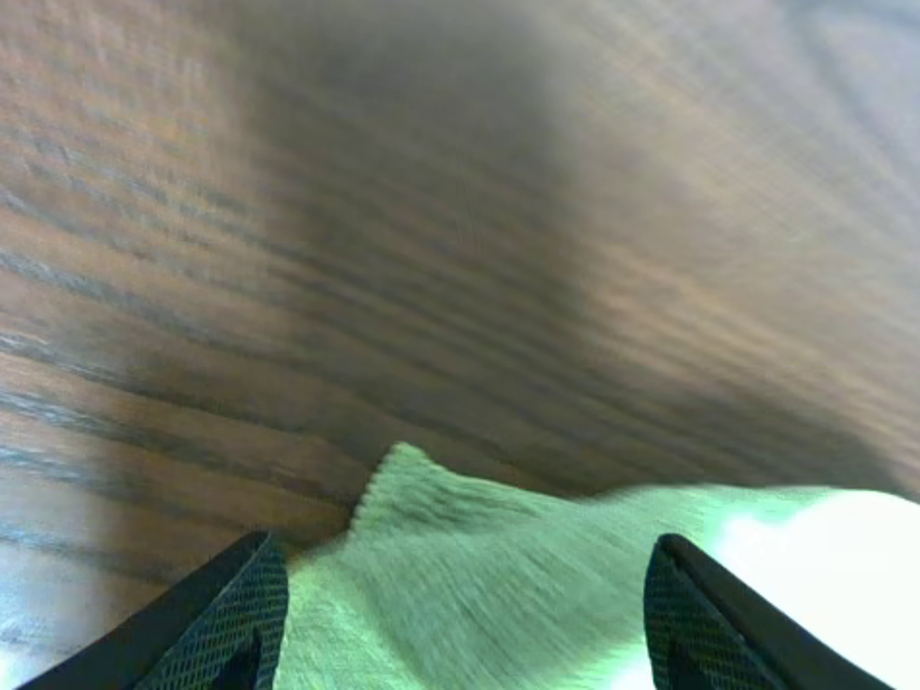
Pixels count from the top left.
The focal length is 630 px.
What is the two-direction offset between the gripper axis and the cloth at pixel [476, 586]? Right by 0.4 centimetres; down by 3.0 centimetres.
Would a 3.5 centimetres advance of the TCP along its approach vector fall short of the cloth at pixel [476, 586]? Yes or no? No.
